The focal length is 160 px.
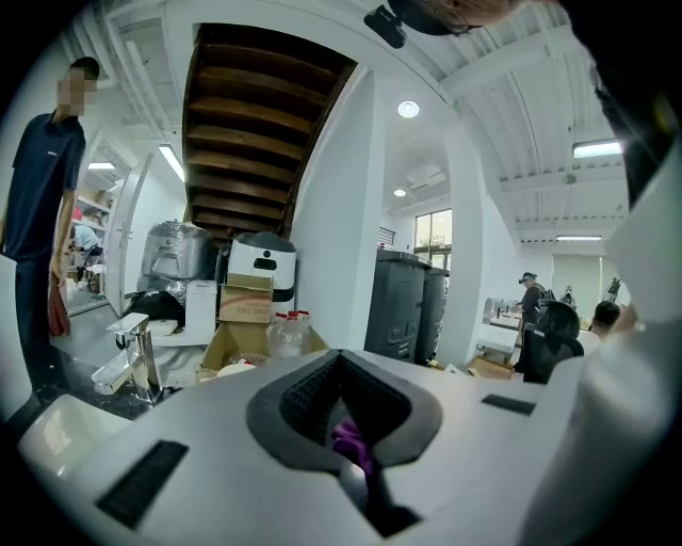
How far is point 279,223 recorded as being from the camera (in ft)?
6.828

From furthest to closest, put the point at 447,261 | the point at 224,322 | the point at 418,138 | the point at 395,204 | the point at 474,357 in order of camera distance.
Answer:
the point at 395,204 > the point at 447,261 > the point at 418,138 > the point at 474,357 > the point at 224,322

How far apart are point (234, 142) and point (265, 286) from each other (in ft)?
4.485

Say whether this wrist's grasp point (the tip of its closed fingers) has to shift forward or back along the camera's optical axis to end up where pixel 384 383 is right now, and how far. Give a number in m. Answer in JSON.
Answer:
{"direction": "back", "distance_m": 0.046}

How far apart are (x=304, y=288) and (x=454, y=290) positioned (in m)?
1.161

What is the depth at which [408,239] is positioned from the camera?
271.57 inches

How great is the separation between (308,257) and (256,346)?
77.1cm

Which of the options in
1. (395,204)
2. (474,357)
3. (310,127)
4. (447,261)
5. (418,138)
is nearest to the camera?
(474,357)

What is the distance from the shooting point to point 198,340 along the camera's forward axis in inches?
26.67

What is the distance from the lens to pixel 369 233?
0.684 m

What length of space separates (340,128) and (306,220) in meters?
0.894

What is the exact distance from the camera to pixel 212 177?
1356 millimetres

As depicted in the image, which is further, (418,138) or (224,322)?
(418,138)

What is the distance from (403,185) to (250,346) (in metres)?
7.086

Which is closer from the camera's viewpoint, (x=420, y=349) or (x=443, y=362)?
(x=443, y=362)

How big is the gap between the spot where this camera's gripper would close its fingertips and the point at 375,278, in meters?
0.834

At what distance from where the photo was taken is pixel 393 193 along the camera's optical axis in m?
6.440

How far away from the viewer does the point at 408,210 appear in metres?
6.847

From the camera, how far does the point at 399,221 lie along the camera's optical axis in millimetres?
7084

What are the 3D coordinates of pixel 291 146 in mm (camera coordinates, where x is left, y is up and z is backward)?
(472, 1238, -1311)

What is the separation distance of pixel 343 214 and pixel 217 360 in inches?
38.96

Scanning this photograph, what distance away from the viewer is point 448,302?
1054mm

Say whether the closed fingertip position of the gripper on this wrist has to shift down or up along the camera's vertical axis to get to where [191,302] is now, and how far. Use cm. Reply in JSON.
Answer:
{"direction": "down", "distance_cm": 10.4}

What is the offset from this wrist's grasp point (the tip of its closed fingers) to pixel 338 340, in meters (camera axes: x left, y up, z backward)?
(0.014, -0.270, -0.615)

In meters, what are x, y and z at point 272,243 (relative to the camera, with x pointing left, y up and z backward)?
(0.508, 0.217, -1.153)

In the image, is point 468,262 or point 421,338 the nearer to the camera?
point 468,262

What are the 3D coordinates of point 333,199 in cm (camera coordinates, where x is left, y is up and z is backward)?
(4.3, 47.4, -99.7)
